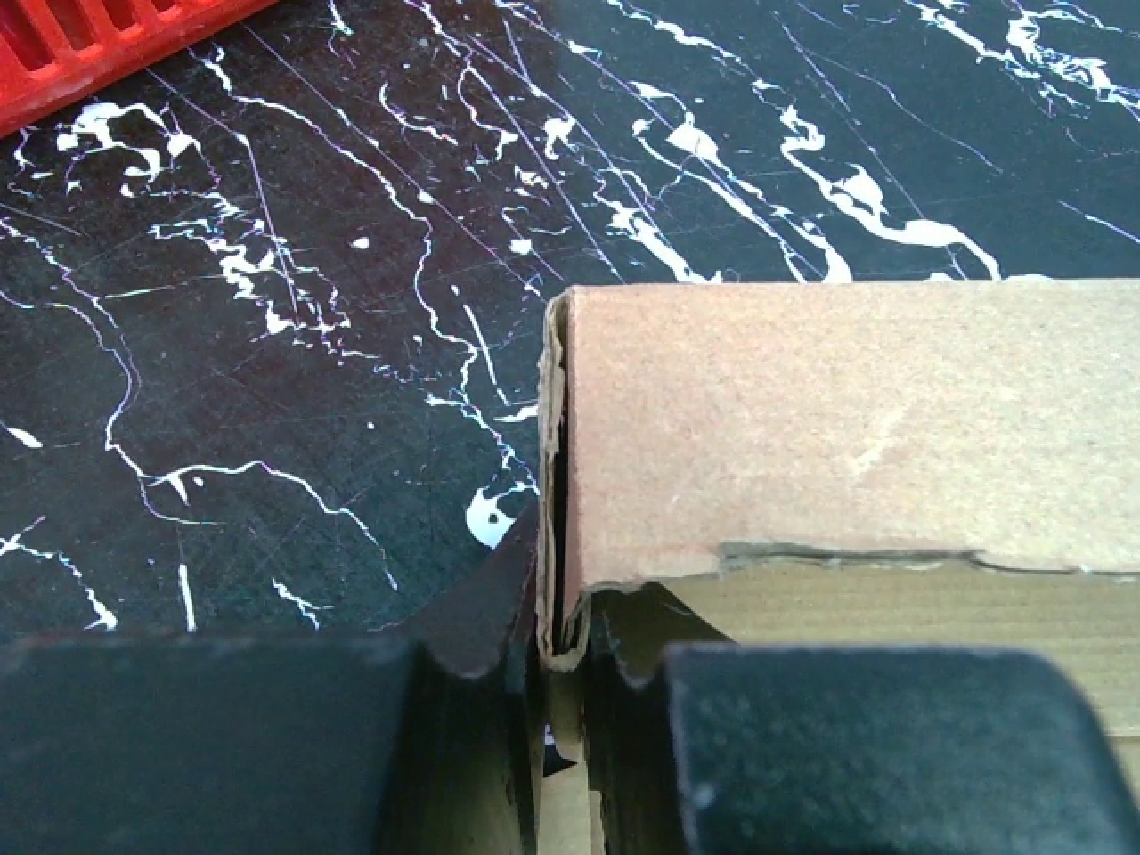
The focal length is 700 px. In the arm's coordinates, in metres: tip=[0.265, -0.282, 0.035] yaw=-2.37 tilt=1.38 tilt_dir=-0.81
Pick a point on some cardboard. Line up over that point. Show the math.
Cardboard: at (868, 462)
Going straight down, the gripper lands at: (563, 524)
Offset right in the picture ≈ 0.029 m
Offset up in the picture ≈ -0.021 m, after correcting for the viewing angle (in raw pixels, the point is above the landing spot)
Picture right, in the arm's axes = (cos(yaw), sin(yaw)) = (cos(-2.37), sin(-2.37)) = (-0.717, -0.697)
Picture up, in the arm's axes = (-sin(yaw), cos(yaw)) = (0.697, -0.717)
Move = offset right × picture right + offset up × picture up = 0.029 × (-0.717, -0.697) + (-0.021) × (0.697, -0.717) = (-0.035, -0.005) m
Target = tip + move = (0.265, -0.282) + (-0.035, -0.005) = (0.230, -0.287) m
Distance to move = √((-0.035)² + (-0.005)²) = 0.035 m
Lined up already (within 0.02 m)? 0.035 ≥ 0.02, so no
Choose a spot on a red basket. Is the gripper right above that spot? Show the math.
Red basket: at (65, 48)
Going straight down, the gripper lands at: (563, 524)
Offset right in the picture ≈ -0.151 m
Offset up in the picture ≈ 0.140 m
Picture right, in the arm's axes = (cos(yaw), sin(yaw)) = (cos(-2.37), sin(-2.37)) = (-0.717, -0.697)
Picture up, in the arm's axes = (-sin(yaw), cos(yaw)) = (0.697, -0.717)
Move = offset right × picture right + offset up × picture up = -0.151 × (-0.717, -0.697) + 0.140 × (0.697, -0.717) = (0.206, 0.005) m
Target = tip + move = (0.265, -0.282) + (0.206, 0.005) = (0.471, -0.277) m
Distance to move = √(0.206² + 0.005²) = 0.206 m
Lined up (within 0.02 m)? 0.206 ≥ 0.02, so no
